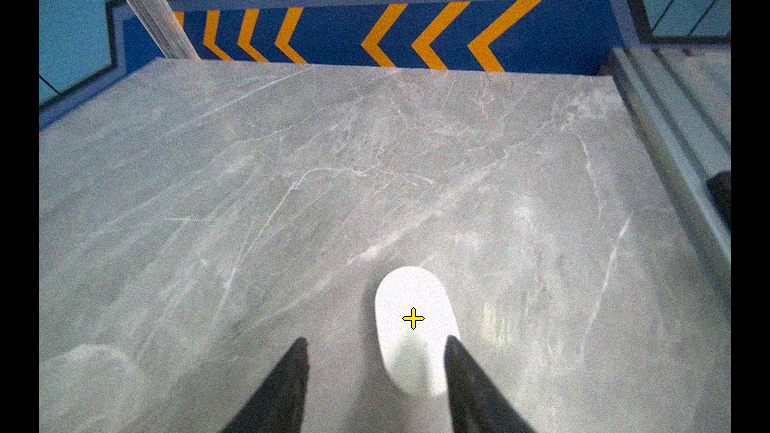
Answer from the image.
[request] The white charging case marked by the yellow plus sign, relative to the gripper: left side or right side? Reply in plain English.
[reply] My answer: right.
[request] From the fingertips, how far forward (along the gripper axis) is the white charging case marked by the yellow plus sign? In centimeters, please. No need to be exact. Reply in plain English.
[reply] Roughly 3 cm.
